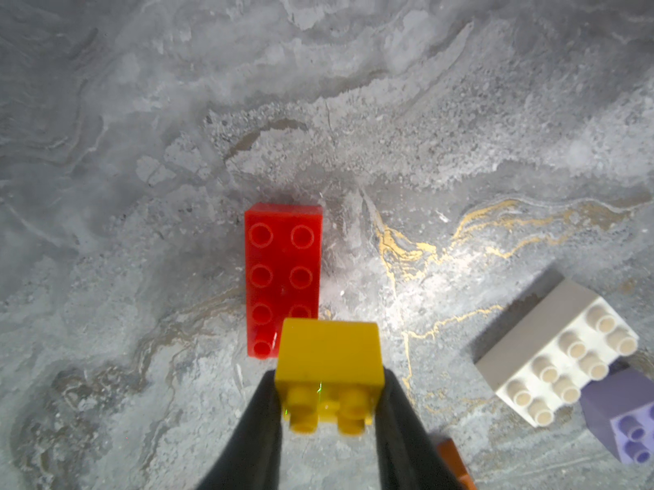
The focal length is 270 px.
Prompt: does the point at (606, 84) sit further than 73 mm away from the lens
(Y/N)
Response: Y

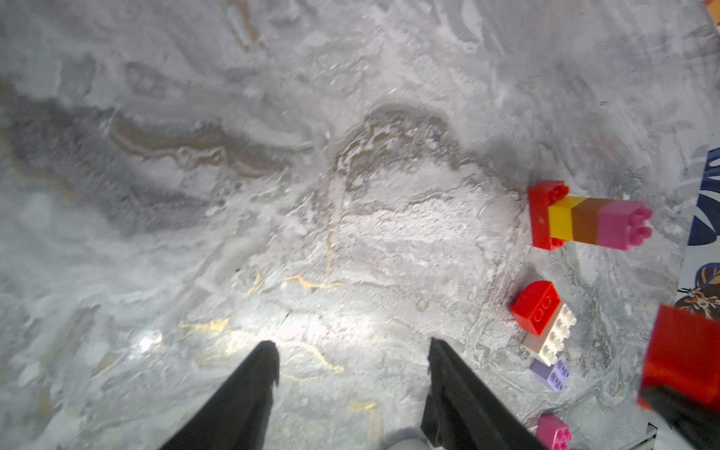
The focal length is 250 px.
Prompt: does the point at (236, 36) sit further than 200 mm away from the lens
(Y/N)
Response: N

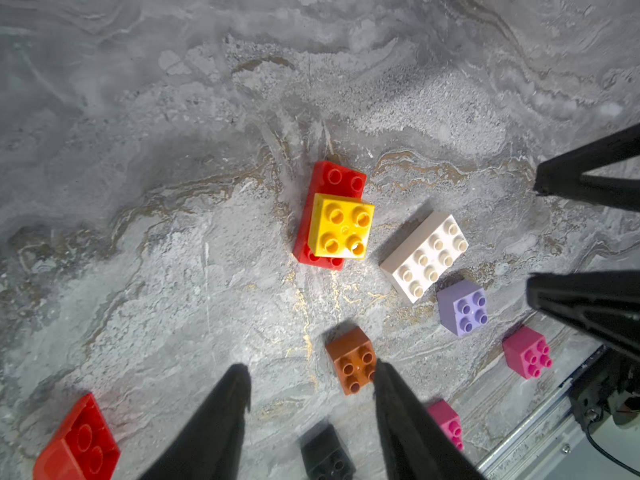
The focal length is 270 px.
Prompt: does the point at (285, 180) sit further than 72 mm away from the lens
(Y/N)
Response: Y

